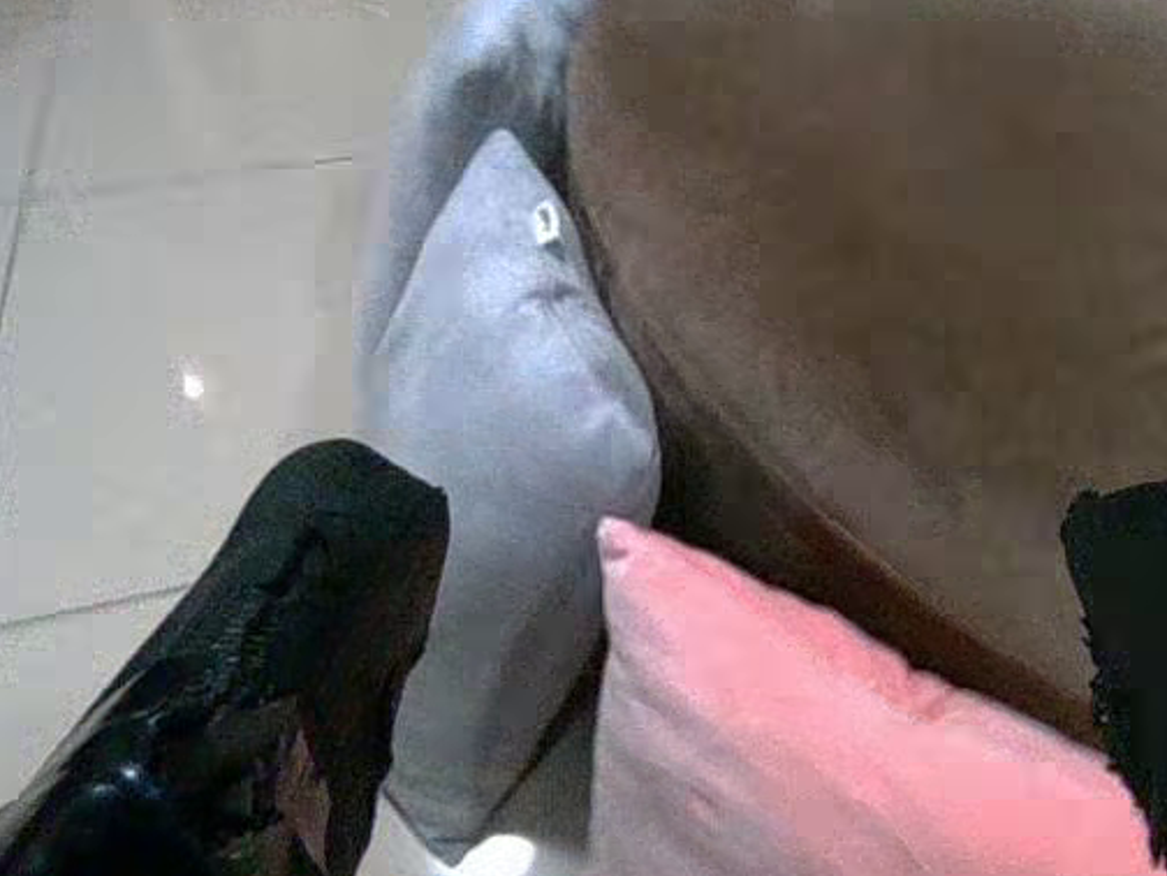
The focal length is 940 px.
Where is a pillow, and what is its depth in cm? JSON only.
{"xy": [503, 392], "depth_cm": 43.8}
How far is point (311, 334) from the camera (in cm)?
96.5
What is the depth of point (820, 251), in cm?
45.1
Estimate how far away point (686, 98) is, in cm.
54.3
